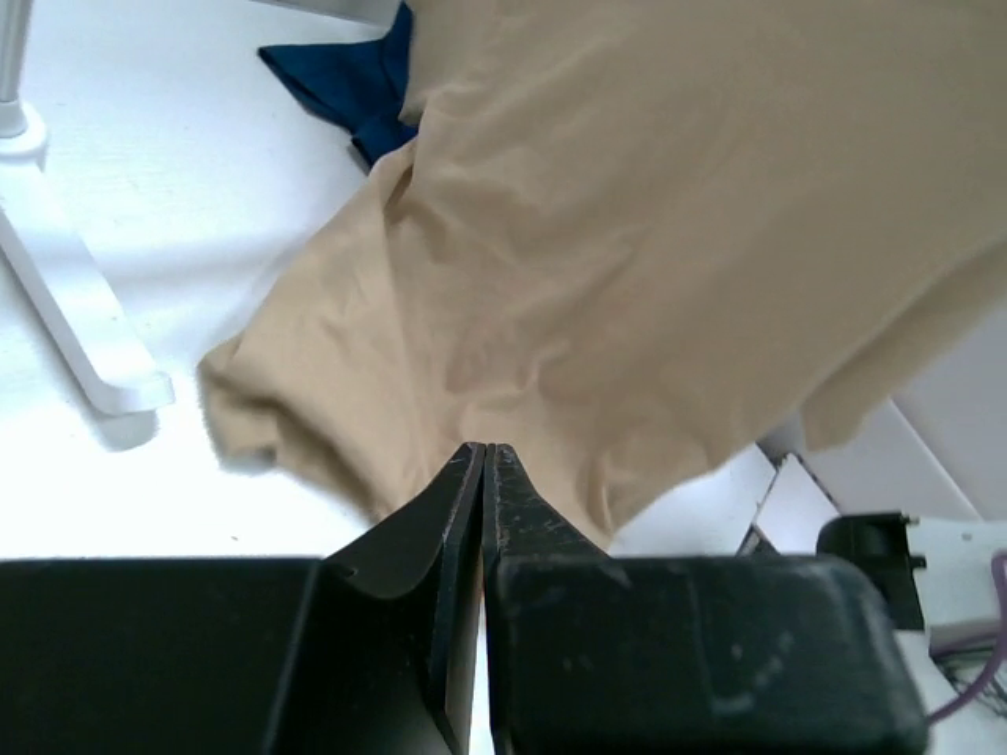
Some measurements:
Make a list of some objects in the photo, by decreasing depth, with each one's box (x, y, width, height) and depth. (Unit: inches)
- navy blue cloth: [258, 3, 159, 162], 23.7 in
- white metal stand: [0, 0, 175, 414], 12.1 in

